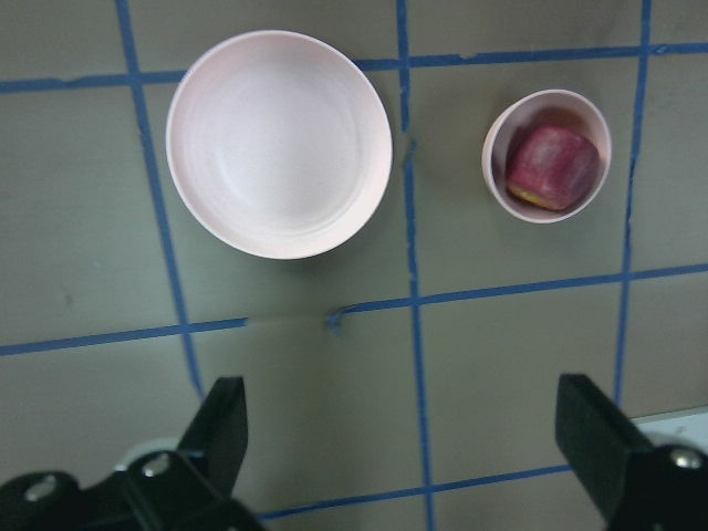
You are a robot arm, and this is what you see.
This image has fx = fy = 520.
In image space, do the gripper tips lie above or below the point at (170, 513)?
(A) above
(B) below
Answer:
A
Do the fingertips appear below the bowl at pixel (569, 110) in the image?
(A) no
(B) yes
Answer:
B
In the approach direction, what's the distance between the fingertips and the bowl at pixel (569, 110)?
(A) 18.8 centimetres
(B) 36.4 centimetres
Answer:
B
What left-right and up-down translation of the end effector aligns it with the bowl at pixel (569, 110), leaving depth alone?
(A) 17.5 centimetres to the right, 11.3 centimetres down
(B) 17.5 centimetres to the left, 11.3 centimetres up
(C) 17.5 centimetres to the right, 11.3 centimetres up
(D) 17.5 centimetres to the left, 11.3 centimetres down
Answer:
C
